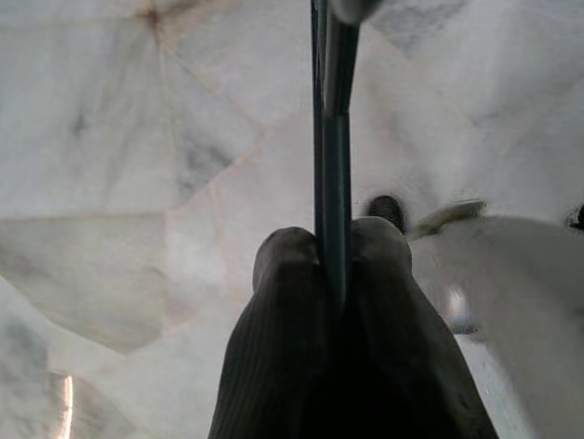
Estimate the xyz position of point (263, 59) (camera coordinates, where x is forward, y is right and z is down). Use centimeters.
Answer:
(63.0, -4.4, -24.9)

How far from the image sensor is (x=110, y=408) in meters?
0.766

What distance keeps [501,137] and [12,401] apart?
3.288 feet

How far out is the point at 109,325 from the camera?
0.733 meters

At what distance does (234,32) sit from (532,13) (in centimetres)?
44.1

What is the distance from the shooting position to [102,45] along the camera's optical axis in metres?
0.660

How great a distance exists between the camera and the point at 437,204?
0.629 m

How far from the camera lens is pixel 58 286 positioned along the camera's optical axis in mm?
735

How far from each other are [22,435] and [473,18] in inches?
43.16

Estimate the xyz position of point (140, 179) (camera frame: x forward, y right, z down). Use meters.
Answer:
(0.683, -0.256, -0.067)

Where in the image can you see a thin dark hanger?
[327, 131]

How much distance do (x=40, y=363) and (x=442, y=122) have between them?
838 mm

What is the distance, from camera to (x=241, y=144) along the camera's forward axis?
65.3cm

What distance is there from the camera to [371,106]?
2.033 ft

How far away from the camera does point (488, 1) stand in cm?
58.0

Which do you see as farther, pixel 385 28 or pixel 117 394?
pixel 117 394
